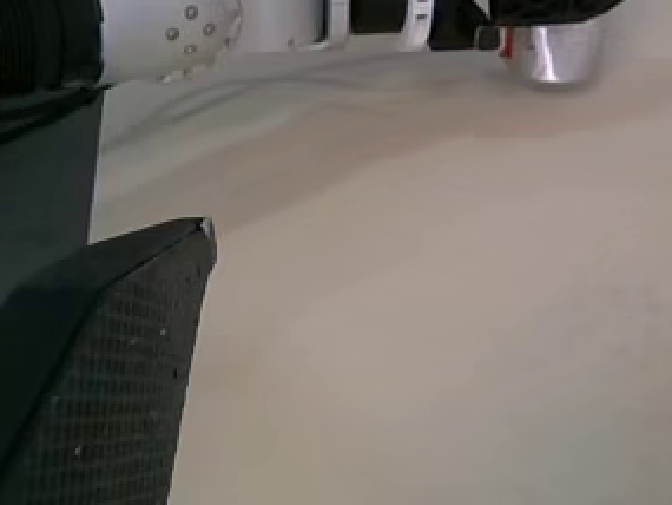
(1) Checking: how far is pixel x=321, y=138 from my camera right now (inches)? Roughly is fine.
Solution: Its depth is about 19 in.
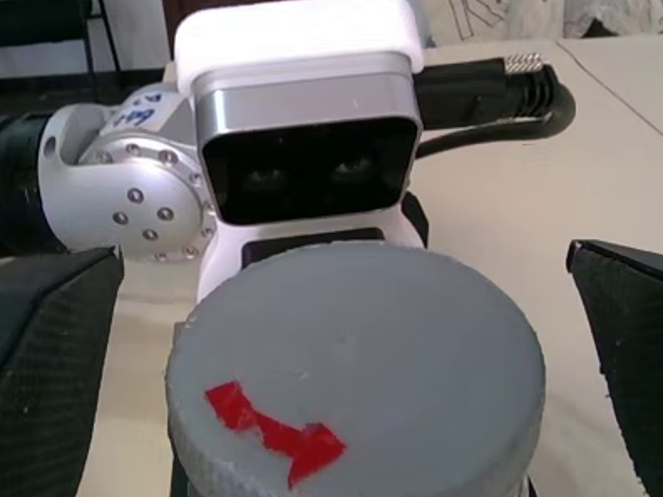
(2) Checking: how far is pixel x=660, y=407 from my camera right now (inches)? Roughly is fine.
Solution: Its depth is about 3 in.
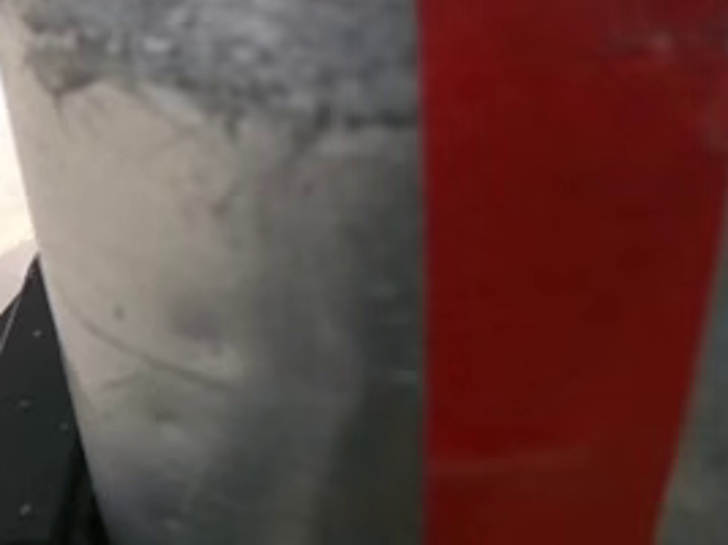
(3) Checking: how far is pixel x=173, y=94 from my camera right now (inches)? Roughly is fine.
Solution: Its depth is about 2 in.
